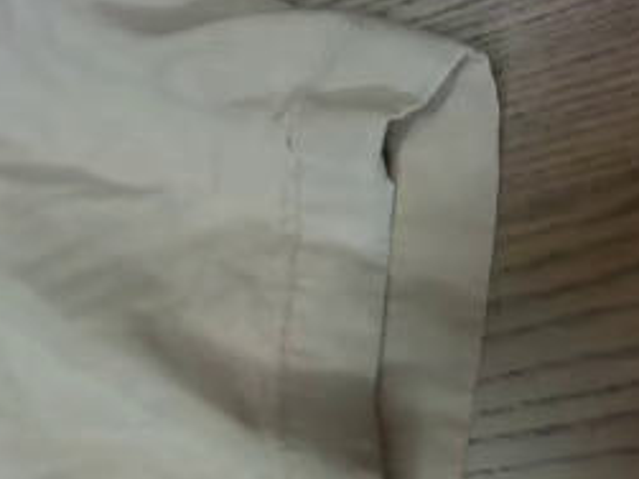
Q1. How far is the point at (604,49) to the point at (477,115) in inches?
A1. The distance separating the point at (604,49) and the point at (477,115) is roughly 1.3 inches.

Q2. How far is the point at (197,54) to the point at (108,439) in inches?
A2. The distance separating the point at (197,54) and the point at (108,439) is roughly 5.0 inches.

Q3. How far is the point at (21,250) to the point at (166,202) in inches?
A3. The distance separating the point at (21,250) and the point at (166,202) is roughly 2.1 inches.

